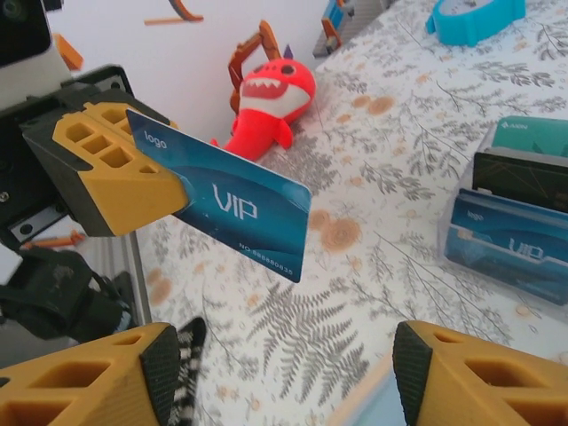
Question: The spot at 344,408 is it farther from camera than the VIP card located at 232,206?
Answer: Yes.

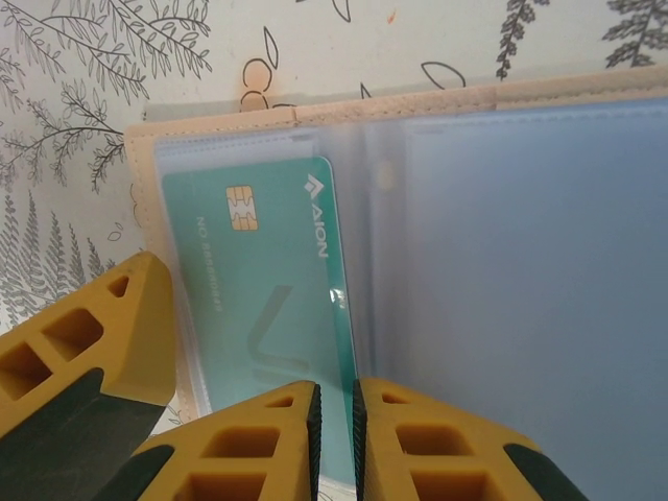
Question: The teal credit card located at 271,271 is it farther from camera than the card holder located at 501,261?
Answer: Yes.

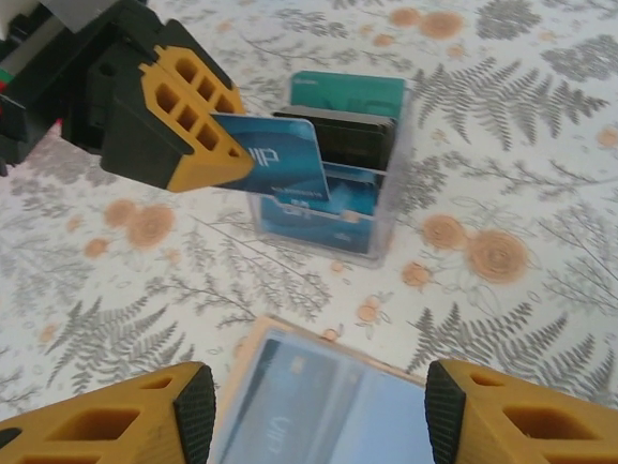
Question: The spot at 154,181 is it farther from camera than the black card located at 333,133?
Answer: No.

